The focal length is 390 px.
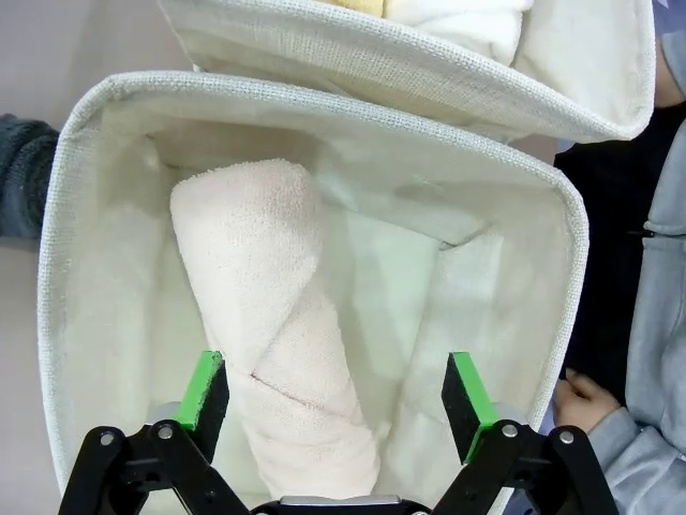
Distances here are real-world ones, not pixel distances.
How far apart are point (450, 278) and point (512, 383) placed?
0.084 meters

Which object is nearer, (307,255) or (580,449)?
(580,449)

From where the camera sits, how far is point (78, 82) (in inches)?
8.05

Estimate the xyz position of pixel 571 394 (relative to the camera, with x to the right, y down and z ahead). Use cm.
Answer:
(23.9, 13.5, 34.5)

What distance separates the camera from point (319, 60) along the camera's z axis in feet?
0.424

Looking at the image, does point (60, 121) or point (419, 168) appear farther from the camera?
point (60, 121)

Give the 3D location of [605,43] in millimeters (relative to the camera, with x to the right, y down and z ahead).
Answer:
(141, -120, 151)

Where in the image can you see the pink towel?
(269, 311)

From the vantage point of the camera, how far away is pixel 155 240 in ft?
0.690

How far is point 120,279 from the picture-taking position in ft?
0.576

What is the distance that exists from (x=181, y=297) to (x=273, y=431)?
0.352 feet

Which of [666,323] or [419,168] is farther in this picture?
[666,323]

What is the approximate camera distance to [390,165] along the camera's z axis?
0.178m

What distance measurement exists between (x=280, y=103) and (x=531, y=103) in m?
0.092

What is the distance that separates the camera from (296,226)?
181 mm

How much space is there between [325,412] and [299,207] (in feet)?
0.352

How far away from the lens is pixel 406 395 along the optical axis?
270 mm

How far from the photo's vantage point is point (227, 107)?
0.427ft
